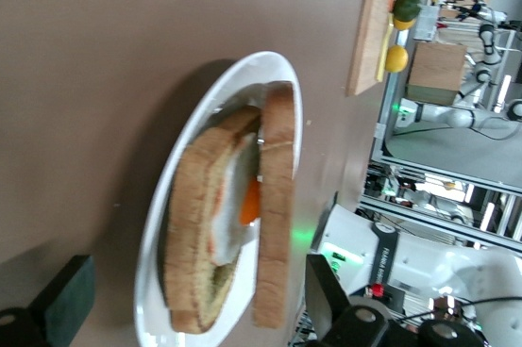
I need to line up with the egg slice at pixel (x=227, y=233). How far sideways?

For the egg slice at pixel (x=227, y=233): 1.3 cm to the right.

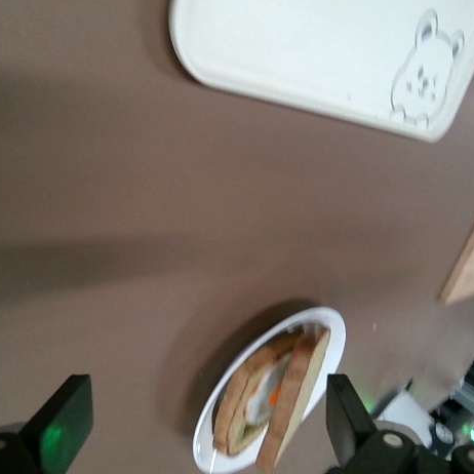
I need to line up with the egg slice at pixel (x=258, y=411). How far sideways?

For the egg slice at pixel (x=258, y=411): 3.4 cm to the right.

